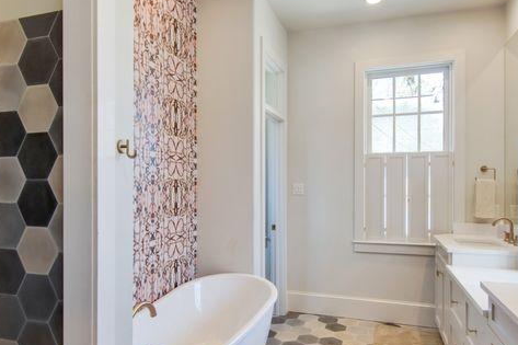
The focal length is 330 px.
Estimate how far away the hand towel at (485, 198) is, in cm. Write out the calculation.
Endpoints: (485, 178), (485, 219)
Physical span ~ 35.7 cm
Span in pixels = 219 - 178 = 41 px
Distance from the camera = focal length * physical span / span in pixels = 330 * 35.7 / 41 = 287.3 cm
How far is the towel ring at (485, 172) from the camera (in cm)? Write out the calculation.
Endpoints: (476, 172), (496, 172)
Physical span ~ 17.8 cm
Span in pixels = 496 - 476 = 20 px
Distance from the camera = focal length * physical span / span in pixels = 330 * 17.8 / 20 = 293.7 cm
